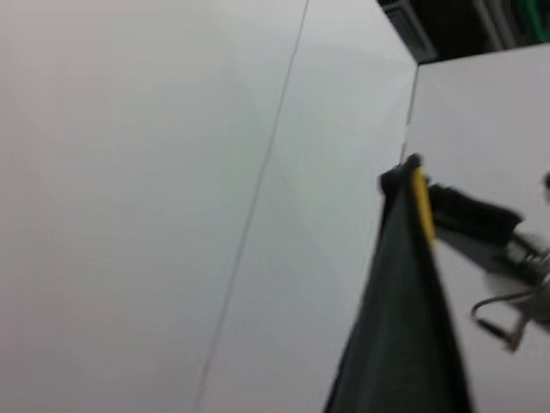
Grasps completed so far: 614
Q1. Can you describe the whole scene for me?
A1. The view is mostly plain, pale panels with a thin seam running down them. A dark, tapered piece with a yellow strip near its tip rises from the bottom, with blurry black and metallic parts to its right. A dark opening shows at the top right, with a bit of green in it.

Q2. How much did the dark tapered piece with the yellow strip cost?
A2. I can't tell its price from the photo.

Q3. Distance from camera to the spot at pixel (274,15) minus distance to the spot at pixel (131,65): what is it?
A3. Approximately 22.1 cm

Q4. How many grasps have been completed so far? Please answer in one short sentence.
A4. 614 grasps have been completed so far.

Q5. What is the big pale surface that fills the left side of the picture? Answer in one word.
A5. Wall

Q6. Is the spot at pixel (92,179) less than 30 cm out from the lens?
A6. Nope

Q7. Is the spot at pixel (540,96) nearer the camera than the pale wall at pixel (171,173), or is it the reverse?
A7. The pale wall at pixel (171,173)

